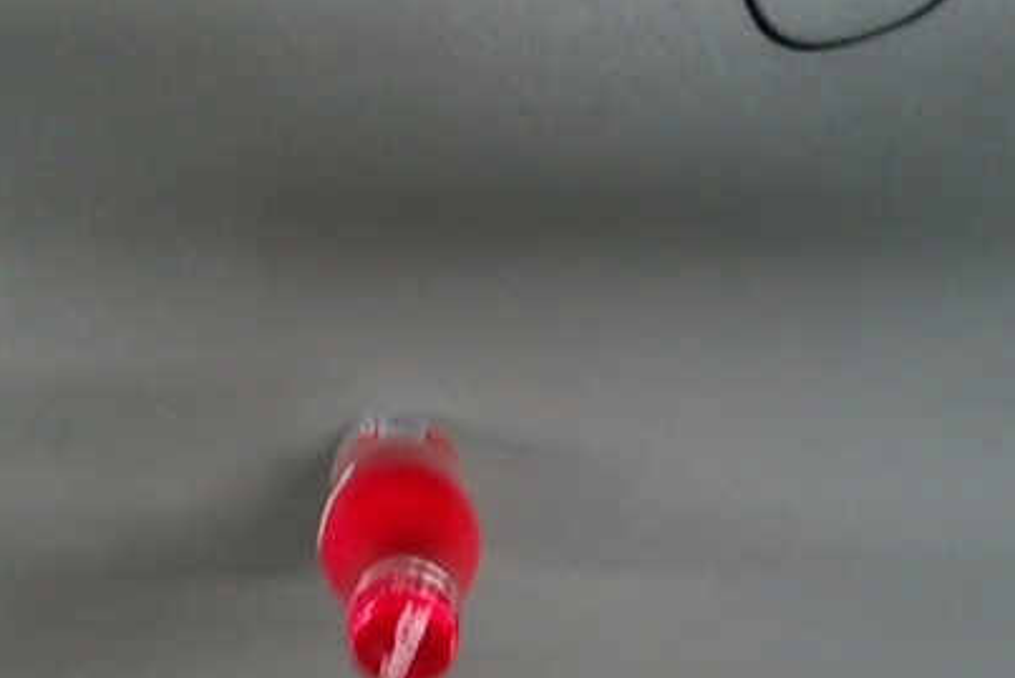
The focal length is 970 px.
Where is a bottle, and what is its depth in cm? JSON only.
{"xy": [399, 530], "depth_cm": 27.1}
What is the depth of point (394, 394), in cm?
40.7
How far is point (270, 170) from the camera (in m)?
0.391
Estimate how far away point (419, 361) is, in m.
0.404
